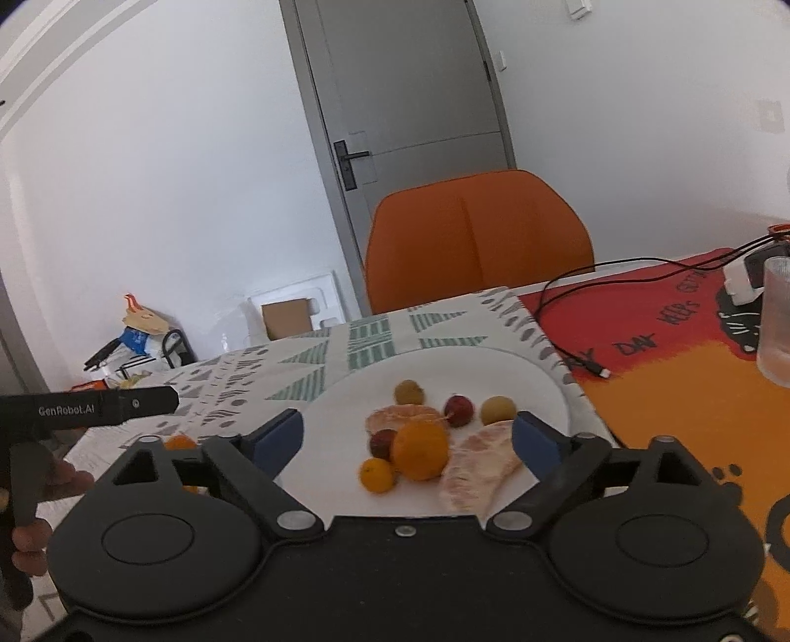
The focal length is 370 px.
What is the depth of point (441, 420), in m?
0.28
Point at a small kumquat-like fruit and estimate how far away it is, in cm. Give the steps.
Pixel: (376, 475)
Edges: (358, 478), (395, 474)
Apparent span = sqrt((395 - 358)^2 + (478 - 474)^2) = 37 px
True span: about 2.5 cm
Distance = focal length * true span / apparent span = 370 * 2.5 / 37 = 25.0 cm
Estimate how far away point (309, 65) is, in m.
1.33
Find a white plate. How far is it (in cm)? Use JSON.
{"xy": [346, 395], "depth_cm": 31.6}
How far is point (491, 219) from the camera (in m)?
0.76
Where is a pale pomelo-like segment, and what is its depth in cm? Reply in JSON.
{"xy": [477, 472], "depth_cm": 21.5}
